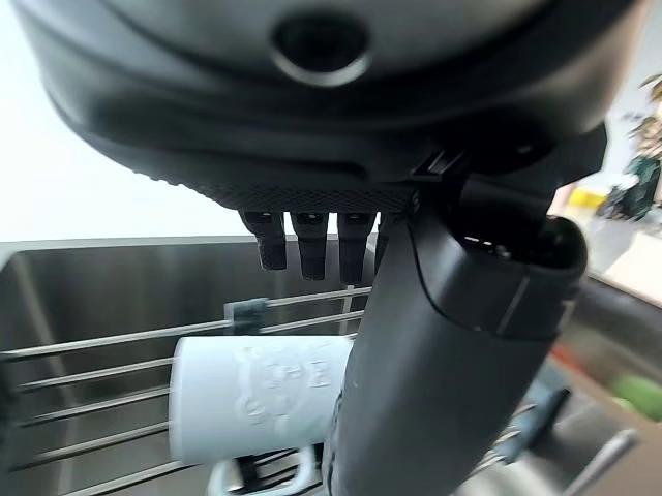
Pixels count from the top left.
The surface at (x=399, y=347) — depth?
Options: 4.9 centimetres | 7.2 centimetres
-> 7.2 centimetres
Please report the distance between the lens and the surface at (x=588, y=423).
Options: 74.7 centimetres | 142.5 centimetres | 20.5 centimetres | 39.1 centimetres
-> 20.5 centimetres
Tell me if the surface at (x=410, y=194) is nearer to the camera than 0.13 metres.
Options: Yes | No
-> Yes
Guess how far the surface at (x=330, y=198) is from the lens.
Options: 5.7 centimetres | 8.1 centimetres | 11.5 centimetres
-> 8.1 centimetres
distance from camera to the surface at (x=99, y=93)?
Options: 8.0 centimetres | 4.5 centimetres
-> 4.5 centimetres
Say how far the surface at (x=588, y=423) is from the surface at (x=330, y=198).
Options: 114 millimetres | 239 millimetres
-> 239 millimetres
